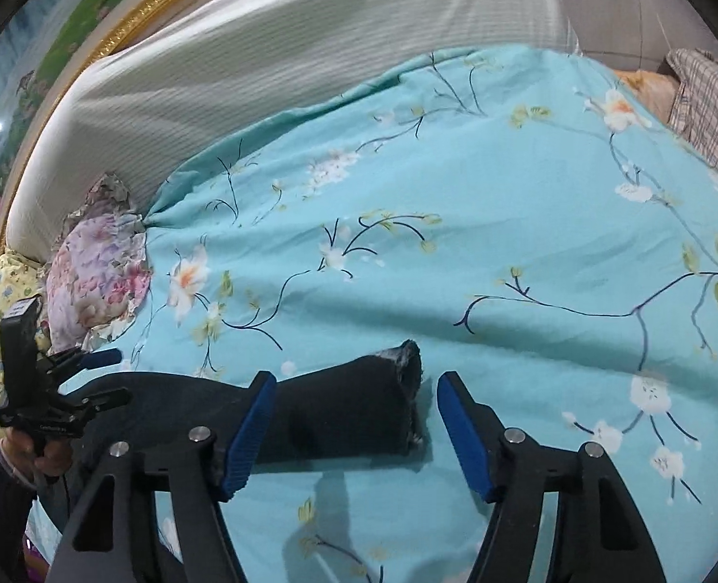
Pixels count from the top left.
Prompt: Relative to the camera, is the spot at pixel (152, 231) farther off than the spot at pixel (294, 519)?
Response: Yep.

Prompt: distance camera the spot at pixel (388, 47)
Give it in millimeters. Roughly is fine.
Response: 317 mm.

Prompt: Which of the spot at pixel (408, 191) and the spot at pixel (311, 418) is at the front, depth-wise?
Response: The spot at pixel (311, 418).

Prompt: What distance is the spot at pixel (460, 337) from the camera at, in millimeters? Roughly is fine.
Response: 145 mm.

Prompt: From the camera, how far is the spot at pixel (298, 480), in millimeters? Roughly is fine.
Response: 136 mm.

